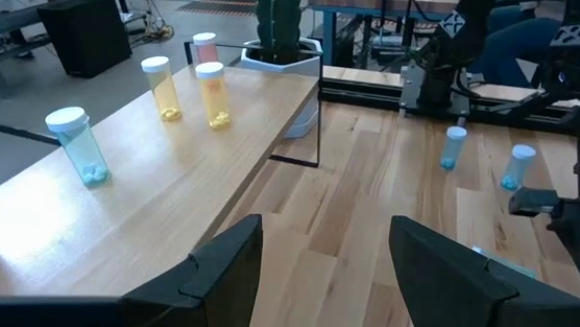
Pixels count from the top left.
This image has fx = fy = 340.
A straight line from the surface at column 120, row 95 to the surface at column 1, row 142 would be 80.9 cm long.
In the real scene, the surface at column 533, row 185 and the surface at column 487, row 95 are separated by 27.3 cm, point to point.
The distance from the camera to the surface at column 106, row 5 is 298.8 cm.
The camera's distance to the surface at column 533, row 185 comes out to 47.1 cm.
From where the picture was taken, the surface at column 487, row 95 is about 67.7 cm away.
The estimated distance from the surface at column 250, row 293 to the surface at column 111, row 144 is 30.1 cm.
